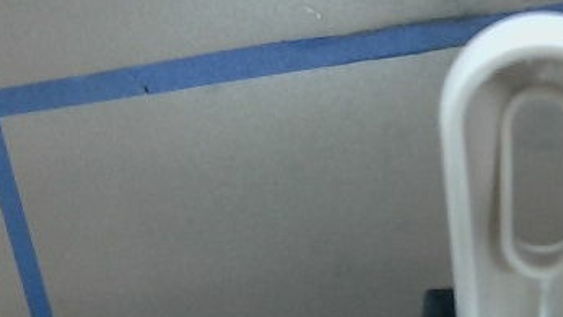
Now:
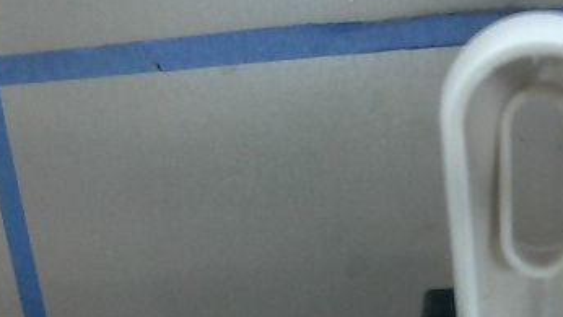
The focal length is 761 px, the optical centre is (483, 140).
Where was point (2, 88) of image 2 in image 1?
[2, 119]
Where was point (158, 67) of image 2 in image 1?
[146, 90]
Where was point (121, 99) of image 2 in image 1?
[113, 123]
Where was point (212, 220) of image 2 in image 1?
[205, 230]
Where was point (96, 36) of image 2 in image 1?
[87, 65]
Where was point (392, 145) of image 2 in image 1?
[367, 149]
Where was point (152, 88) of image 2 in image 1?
[141, 110]
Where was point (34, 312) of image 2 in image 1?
out of view
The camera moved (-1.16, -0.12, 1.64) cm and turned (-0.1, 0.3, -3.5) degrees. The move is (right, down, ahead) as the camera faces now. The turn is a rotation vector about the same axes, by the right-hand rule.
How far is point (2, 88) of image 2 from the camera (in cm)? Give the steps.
Same point in image 1: (2, 119)
Lens distortion: small
Without the rotation = (2, 119) rotated by (0.1, -0.3, 3.5) degrees = (-1, 88)
Disparity in x = -1 - 2 = -3 px, too small to triangulate
Depth ~ 25.3 cm
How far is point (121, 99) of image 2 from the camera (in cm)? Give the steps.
Same point in image 1: (113, 123)
Lens distortion: small
Without the rotation = (113, 123) rotated by (0.1, -0.3, 3.5) degrees = (110, 99)
Disparity in x = 110 - 121 = -11 px
Pixels from centre = 110 - 483 = -373 px
Depth = (focal length * move right - pixels from centre * move ahead) / disparity = (761 * (-1.16) - (-373) * 1.64) / (-11) = (-882.76 - (-611.72)) / (-11) = -271.04 / (-11) = 24.6 cm
